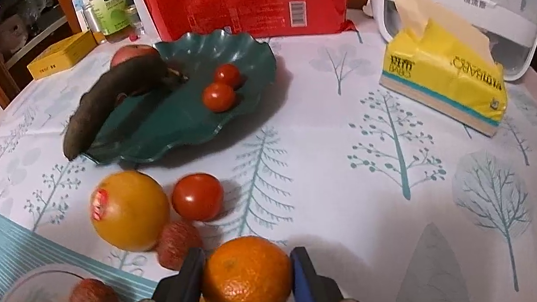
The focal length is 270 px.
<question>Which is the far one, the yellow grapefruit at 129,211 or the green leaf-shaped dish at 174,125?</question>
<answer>green leaf-shaped dish</answer>
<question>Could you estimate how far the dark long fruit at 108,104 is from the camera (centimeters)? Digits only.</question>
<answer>22.4</answer>
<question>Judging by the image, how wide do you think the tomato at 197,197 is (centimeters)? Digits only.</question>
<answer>3.6</answer>
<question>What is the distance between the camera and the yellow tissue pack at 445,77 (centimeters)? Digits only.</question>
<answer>18.8</answer>
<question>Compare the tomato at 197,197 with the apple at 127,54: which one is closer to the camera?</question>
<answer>tomato</answer>
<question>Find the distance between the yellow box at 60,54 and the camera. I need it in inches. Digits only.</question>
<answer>17.4</answer>
